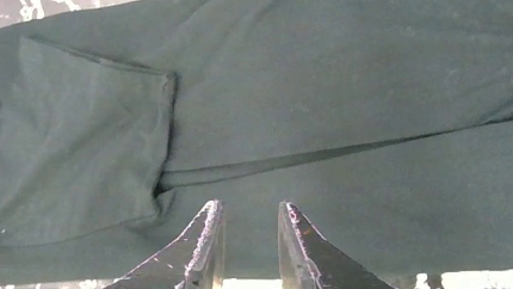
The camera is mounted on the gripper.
For alignment with the black cloth at (424, 87), what lateral step should the arm take?
Answer: Right by 0.127m.
How far to go forward till I'm level with the black cloth at (424, 87)?
Answer: 0.178m.
